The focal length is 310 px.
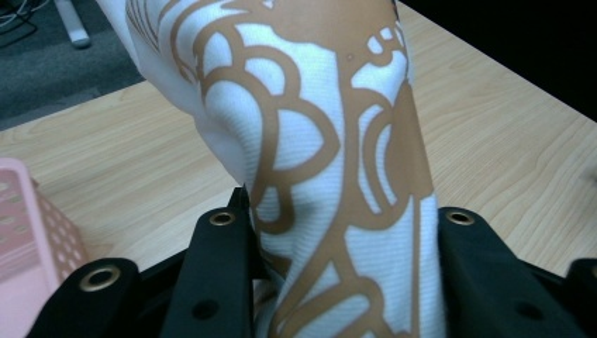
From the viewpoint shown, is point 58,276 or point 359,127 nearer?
point 359,127

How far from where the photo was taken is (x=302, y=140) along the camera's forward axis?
0.192ft

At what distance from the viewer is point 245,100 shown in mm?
58

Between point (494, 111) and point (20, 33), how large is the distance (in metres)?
1.95

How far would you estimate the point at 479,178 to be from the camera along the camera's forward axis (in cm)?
33.0

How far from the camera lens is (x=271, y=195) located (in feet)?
0.20

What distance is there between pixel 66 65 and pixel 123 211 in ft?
4.71

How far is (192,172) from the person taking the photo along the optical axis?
305mm

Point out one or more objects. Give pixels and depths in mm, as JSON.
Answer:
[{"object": "cloth", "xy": [317, 141], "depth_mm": 59}]

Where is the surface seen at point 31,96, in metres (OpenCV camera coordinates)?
(-1.064, -0.290, 1.208)

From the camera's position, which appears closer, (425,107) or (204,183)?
(204,183)

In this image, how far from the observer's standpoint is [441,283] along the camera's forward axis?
0.07 m

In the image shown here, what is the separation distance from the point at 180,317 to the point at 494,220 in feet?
1.09

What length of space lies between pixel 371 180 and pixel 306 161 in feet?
0.05

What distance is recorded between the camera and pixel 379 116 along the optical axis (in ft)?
0.21

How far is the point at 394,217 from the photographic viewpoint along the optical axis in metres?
0.06

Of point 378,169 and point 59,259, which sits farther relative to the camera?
point 59,259

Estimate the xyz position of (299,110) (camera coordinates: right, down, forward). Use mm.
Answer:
(0, -11, 58)
